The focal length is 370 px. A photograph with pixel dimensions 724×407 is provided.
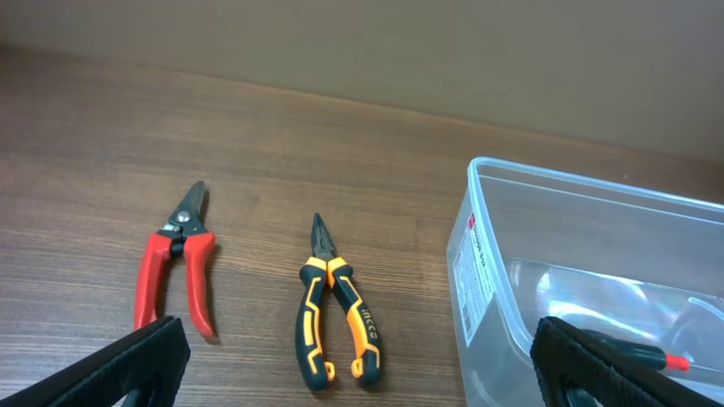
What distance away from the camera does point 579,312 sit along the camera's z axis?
32.4cm

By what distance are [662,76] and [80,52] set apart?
2.965ft

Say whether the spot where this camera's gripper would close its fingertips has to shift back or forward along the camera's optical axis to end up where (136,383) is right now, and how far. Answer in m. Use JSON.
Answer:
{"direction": "back", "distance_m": 0.019}

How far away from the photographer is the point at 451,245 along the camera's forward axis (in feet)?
1.10

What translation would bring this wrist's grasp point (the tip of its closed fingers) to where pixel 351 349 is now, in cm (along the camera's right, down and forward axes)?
(-0.7, 7.0, 16.6)

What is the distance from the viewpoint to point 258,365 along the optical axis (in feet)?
0.79

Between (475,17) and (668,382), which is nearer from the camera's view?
(668,382)

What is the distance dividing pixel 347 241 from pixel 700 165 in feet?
2.31

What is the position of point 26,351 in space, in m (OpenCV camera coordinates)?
(-0.204, 0.089, 0.221)

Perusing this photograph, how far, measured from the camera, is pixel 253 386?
0.755 ft

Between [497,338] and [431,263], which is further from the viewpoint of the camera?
[431,263]

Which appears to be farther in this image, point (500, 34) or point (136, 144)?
point (500, 34)

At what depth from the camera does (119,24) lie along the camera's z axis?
20.86 inches

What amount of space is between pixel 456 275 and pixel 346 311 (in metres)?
0.10

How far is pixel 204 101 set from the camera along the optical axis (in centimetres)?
50.7

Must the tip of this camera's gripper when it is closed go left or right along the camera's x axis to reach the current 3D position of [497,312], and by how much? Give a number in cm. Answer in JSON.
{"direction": "right", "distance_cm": 7.7}

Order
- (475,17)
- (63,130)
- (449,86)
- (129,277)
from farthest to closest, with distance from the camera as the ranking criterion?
(449,86)
(475,17)
(63,130)
(129,277)

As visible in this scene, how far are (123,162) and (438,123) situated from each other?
0.43m

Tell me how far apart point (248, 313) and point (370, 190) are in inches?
7.76

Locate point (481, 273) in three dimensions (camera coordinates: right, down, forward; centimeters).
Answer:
(7.7, 4.4, 23.8)

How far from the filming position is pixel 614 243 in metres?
0.34

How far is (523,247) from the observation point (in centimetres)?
34.9

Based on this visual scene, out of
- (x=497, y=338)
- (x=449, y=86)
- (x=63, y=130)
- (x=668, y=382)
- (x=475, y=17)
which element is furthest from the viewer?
(x=449, y=86)

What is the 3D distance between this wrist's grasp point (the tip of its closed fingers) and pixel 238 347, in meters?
0.18

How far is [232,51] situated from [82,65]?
8.31 inches

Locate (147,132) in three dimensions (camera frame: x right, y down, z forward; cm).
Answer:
(-25.0, -8.4, 42.4)

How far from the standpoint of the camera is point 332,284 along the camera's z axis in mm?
288
